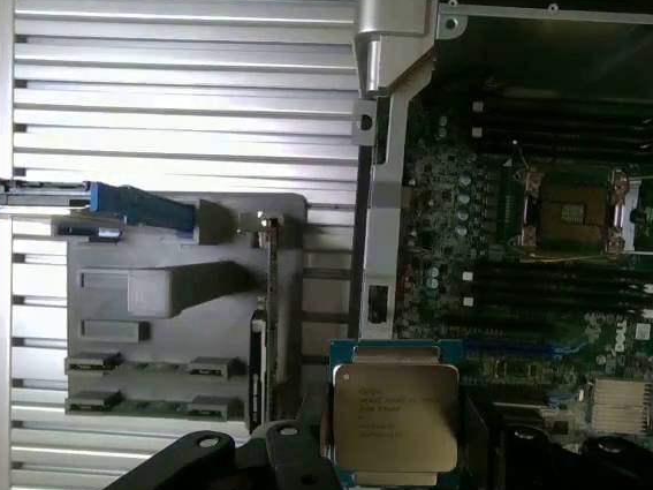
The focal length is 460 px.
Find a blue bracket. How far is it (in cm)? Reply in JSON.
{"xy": [136, 206], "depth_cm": 28.1}
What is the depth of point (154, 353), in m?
0.411
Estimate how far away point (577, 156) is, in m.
0.373
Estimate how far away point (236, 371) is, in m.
0.404
